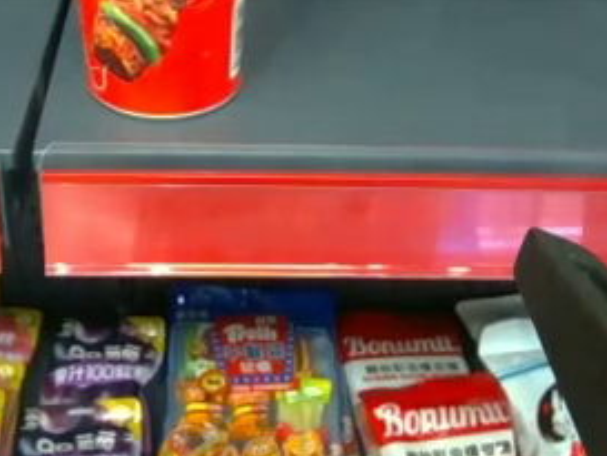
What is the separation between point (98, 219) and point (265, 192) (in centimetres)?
6.3

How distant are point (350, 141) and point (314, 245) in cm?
4.2

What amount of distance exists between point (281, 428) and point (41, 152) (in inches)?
16.38

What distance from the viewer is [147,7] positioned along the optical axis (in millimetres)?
262

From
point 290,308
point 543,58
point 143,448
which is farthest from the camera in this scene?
point 290,308

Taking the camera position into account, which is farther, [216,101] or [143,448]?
[143,448]

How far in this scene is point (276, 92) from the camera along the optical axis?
312mm

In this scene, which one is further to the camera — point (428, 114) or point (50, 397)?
point (50, 397)

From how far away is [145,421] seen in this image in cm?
61.9

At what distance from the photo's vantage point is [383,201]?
281 mm

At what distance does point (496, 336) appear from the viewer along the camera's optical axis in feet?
2.271

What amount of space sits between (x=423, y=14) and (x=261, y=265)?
0.568ft

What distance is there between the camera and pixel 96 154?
26.6cm

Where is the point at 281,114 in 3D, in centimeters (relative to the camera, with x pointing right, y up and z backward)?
(-1.0, 4.5, -29.8)

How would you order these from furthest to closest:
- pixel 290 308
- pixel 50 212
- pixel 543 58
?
pixel 290 308 → pixel 543 58 → pixel 50 212

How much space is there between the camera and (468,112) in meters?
0.314

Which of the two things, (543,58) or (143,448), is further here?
(143,448)

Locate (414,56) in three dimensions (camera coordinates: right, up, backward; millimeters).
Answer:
(48, 77, -348)

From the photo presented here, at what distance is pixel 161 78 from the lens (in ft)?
0.914

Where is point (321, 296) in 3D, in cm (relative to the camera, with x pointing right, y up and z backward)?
(1.5, -7.1, -74.2)

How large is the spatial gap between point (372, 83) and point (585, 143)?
0.087 m

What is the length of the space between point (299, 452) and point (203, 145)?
1.312 ft

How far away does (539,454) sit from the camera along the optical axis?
0.641 metres
